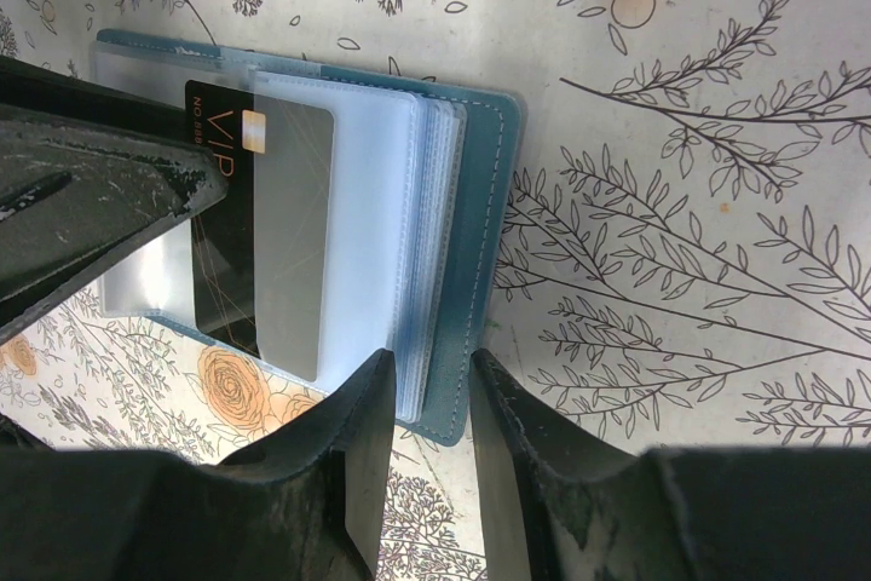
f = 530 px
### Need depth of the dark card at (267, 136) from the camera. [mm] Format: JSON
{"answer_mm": 145}

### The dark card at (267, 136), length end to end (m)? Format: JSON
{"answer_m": 0.082}

